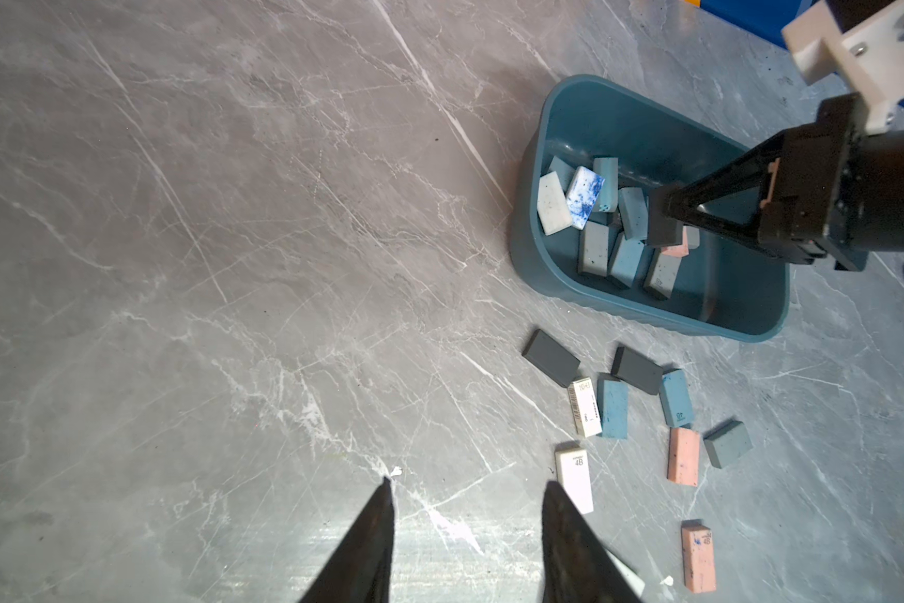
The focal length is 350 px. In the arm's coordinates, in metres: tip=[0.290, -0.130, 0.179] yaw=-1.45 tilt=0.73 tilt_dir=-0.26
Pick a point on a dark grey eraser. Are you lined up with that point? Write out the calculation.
Dark grey eraser: at (546, 354)
Going straight down, the gripper lands at: (399, 427)
Offset right in the image ≈ 0.113 m
Offset up in the image ≈ 0.050 m
Image right, in the arm's axes = (cos(yaw), sin(yaw)) = (cos(-1.45), sin(-1.45)) = (0.121, -0.993)
Image up, in the arm's axes = (-sin(yaw), cos(yaw)) = (0.993, 0.121)
Move = offset right × image right + offset up × image up = 0.113 × (0.121, -0.993) + 0.050 × (0.993, 0.121) = (0.063, -0.106) m
Target = tip + move = (0.290, -0.130) + (0.063, -0.106) = (0.353, -0.236) m
Length of the move = √(0.063² + (-0.106)²) = 0.123 m
Lined up (within 0.02 m)? 0.123 ≥ 0.02, so no
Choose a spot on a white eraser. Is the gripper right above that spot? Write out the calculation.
White eraser: at (580, 389)
Going straight down, the gripper lands at: (399, 427)
Offset right in the image ≈ 0.142 m
Offset up in the image ≈ 0.024 m
Image right, in the arm's axes = (cos(yaw), sin(yaw)) = (cos(-1.45), sin(-1.45)) = (0.121, -0.993)
Image up, in the arm's axes = (-sin(yaw), cos(yaw)) = (0.993, 0.121)
Move = offset right × image right + offset up × image up = 0.142 × (0.121, -0.993) + 0.024 × (0.993, 0.121) = (0.041, -0.138) m
Target = tip + move = (0.290, -0.130) + (0.041, -0.138) = (0.331, -0.268) m
Length of the move = √(0.041² + (-0.138)²) = 0.144 m
Lined up (within 0.02 m)? 0.144 ≥ 0.02, so no
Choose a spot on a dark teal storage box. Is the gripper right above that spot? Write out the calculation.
Dark teal storage box: at (728, 300)
Going straight down, the gripper lands at: (399, 427)
Offset right in the image ≈ 0.304 m
Offset up in the image ≈ 0.100 m
Image right, in the arm's axes = (cos(yaw), sin(yaw)) = (cos(-1.45), sin(-1.45)) = (0.121, -0.993)
Image up, in the arm's axes = (-sin(yaw), cos(yaw)) = (0.993, 0.121)
Move = offset right × image right + offset up × image up = 0.304 × (0.121, -0.993) + 0.100 × (0.993, 0.121) = (0.136, -0.290) m
Target = tip + move = (0.290, -0.130) + (0.136, -0.290) = (0.426, -0.420) m
Length of the move = √(0.136² + (-0.290)²) = 0.320 m
Lined up (within 0.02 m)? 0.320 ≥ 0.02, so no
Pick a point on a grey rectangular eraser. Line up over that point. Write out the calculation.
Grey rectangular eraser: at (728, 442)
Going straight down, the gripper lands at: (399, 427)
Offset right in the image ≈ 0.299 m
Offset up in the image ≈ -0.023 m
Image right, in the arm's axes = (cos(yaw), sin(yaw)) = (cos(-1.45), sin(-1.45)) = (0.121, -0.993)
Image up, in the arm's axes = (-sin(yaw), cos(yaw)) = (0.993, 0.121)
Move = offset right × image right + offset up × image up = 0.299 × (0.121, -0.993) + (-0.023) × (0.993, 0.121) = (0.013, -0.300) m
Target = tip + move = (0.290, -0.130) + (0.013, -0.300) = (0.303, -0.430) m
Length of the move = √(0.013² + (-0.300)²) = 0.300 m
Lined up before moving (within 0.02 m)? 0.300 ≥ 0.02, so no
